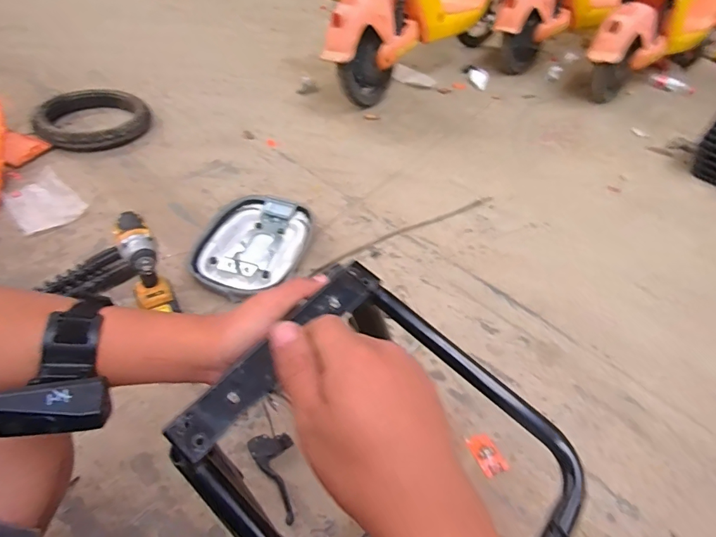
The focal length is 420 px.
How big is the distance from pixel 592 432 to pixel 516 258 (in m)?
0.525

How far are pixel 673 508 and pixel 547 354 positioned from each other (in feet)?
1.164

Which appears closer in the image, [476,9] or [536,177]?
[536,177]

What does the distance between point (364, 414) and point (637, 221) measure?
1.530m

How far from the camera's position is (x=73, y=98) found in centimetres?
150.2

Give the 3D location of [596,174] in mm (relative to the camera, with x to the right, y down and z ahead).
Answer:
(914, -361, 1622)

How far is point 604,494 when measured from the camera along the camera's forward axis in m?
0.789

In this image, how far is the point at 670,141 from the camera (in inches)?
74.36

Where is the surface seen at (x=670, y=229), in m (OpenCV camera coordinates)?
(1.022, -0.127, 1.384)

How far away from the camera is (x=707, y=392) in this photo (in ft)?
3.148

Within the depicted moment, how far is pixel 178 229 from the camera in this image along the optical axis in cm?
117.9

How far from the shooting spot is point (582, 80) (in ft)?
7.124

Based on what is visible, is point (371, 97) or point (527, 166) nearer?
point (527, 166)

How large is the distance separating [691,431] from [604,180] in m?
0.995

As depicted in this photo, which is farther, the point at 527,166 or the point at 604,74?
the point at 604,74

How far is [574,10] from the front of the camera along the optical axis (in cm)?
223.3

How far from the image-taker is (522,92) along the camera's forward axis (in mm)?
2224

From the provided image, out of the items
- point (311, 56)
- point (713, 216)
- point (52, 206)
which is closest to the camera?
point (52, 206)

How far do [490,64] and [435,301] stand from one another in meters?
1.924

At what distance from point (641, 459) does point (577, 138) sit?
1.455 m

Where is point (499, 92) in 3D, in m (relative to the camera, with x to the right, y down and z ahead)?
(0.739, -0.919, 2.199)

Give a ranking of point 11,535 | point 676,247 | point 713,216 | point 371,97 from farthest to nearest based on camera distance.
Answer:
point 371,97 > point 713,216 > point 676,247 > point 11,535

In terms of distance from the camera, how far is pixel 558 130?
1925 millimetres
